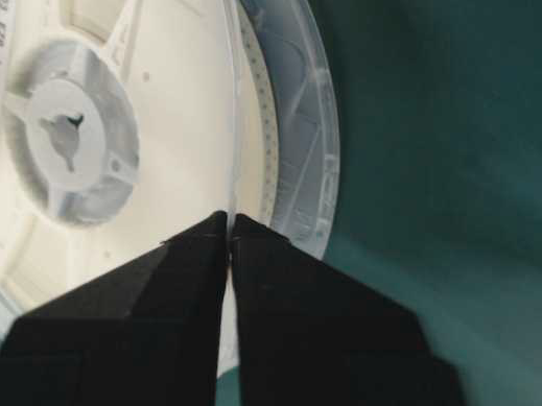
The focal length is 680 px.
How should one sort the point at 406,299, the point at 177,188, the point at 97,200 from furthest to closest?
the point at 97,200 → the point at 177,188 → the point at 406,299

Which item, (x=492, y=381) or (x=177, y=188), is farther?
(x=177, y=188)

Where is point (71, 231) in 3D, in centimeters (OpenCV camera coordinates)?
(-6.6, 0.9, 22.4)

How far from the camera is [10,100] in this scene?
0.23 meters

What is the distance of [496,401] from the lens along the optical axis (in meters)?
0.17

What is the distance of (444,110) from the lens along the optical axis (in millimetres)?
157

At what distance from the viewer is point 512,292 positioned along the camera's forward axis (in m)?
0.16

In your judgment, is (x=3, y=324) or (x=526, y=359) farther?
(x=3, y=324)

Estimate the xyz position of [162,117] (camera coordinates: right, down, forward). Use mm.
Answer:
(-31, -24, 191)

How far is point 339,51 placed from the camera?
0.17m

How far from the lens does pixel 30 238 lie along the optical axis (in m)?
0.23

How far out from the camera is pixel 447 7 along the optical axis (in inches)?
5.96

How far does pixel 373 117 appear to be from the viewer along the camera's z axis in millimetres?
166

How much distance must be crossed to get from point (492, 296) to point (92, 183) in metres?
0.12

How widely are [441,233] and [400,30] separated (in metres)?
0.05

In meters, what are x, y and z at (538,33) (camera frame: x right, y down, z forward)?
(0.056, -0.035, 0.144)

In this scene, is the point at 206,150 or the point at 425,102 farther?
the point at 206,150

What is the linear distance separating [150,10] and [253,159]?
0.164 ft

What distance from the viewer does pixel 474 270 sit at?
0.533ft

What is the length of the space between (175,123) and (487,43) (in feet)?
0.28

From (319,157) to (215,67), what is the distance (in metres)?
0.04

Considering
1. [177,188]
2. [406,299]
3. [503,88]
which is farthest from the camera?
[177,188]
